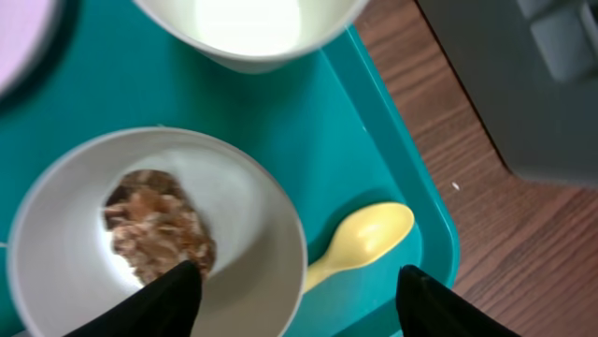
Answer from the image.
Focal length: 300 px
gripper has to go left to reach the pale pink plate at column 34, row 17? yes
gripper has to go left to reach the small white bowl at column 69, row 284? yes
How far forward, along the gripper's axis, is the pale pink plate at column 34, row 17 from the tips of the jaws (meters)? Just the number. 0.093
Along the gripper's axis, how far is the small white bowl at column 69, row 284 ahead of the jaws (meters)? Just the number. 0.028
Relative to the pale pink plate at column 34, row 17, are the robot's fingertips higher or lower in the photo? lower
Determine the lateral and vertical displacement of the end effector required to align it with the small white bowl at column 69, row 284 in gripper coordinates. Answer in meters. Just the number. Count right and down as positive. [-0.103, 0.034]
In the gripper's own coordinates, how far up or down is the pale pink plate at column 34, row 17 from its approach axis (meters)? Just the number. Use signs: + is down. -0.074
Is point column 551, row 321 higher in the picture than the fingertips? no
